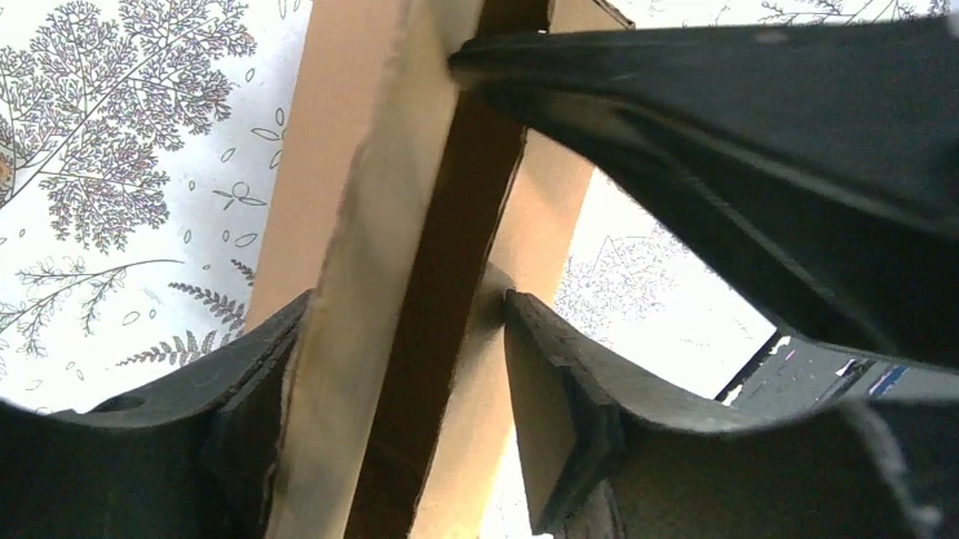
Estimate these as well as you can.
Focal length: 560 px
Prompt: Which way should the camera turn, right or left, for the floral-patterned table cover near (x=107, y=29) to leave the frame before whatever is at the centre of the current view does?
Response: right

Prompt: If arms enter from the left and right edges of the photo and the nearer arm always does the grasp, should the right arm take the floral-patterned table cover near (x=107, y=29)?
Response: no

